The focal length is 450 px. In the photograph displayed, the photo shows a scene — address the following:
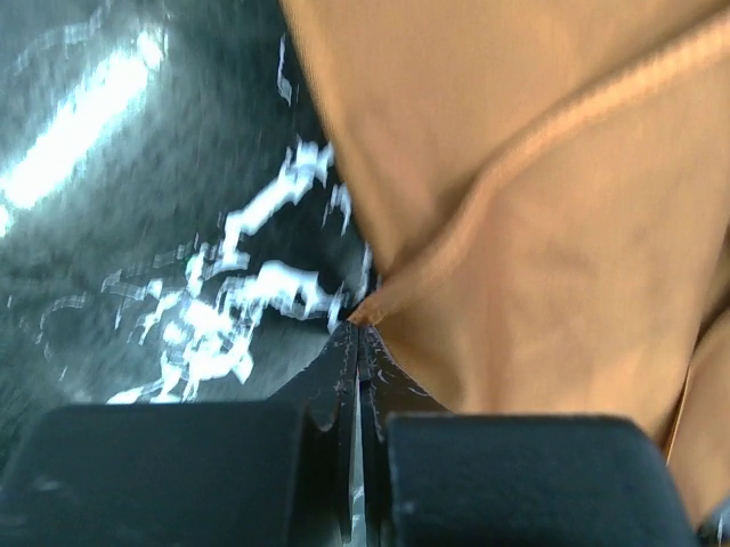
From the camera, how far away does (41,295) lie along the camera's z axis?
0.410 feet

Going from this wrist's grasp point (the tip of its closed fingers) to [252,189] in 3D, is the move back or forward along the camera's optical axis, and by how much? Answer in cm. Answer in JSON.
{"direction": "back", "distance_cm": 2.2}

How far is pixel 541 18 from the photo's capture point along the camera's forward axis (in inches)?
4.92

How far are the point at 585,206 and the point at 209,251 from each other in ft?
0.409

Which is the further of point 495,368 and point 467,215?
point 495,368

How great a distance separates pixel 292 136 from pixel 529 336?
114 millimetres

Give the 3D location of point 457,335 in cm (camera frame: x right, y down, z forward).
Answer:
(3.3, 2.1, 15.9)

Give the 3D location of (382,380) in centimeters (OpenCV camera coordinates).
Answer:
(0.3, 2.2, 9.5)

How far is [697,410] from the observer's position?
20.8 centimetres

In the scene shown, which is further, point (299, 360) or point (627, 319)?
point (627, 319)

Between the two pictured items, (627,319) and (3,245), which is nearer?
(3,245)

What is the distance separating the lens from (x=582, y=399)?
189mm

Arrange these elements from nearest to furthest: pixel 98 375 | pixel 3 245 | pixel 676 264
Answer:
pixel 3 245, pixel 98 375, pixel 676 264

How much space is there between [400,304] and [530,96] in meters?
0.076

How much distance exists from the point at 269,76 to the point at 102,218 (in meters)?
0.060

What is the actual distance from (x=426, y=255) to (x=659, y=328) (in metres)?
0.110

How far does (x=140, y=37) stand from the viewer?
107 mm

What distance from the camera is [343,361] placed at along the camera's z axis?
0.351 ft

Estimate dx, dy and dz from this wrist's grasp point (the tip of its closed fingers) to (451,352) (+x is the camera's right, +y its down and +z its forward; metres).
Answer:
(0.032, 0.008, 0.012)

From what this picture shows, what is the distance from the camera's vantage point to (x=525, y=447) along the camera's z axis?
0.032m

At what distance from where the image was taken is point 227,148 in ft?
0.399

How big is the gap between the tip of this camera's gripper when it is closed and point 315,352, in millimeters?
18

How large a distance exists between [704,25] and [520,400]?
0.465 feet

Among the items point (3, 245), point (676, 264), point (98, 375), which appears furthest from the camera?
point (676, 264)

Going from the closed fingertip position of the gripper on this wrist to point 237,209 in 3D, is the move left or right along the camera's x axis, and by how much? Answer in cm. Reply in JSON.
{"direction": "left", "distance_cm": 3.5}

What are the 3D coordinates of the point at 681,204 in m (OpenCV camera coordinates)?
(0.112, -0.026, 0.157)

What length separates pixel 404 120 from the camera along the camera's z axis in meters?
0.129
